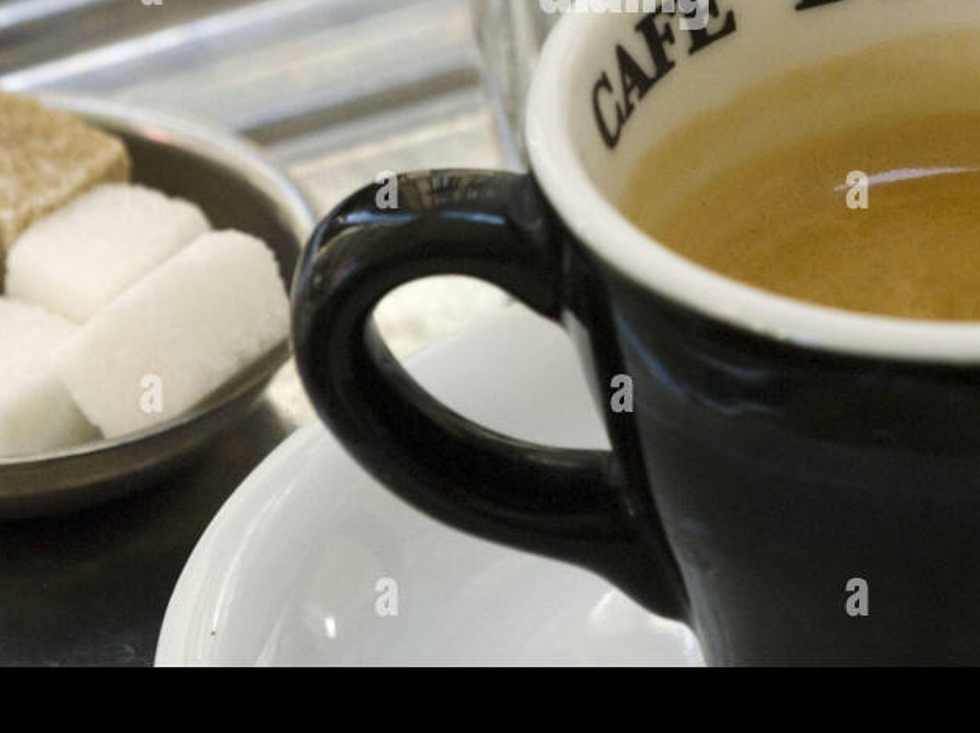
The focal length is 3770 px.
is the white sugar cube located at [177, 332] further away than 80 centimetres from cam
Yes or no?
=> no
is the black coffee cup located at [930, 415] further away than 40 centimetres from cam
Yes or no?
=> no
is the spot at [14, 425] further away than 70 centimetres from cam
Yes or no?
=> no
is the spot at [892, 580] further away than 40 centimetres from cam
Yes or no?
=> no
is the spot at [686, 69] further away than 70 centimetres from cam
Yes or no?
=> no
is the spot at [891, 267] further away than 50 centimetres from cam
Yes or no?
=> no
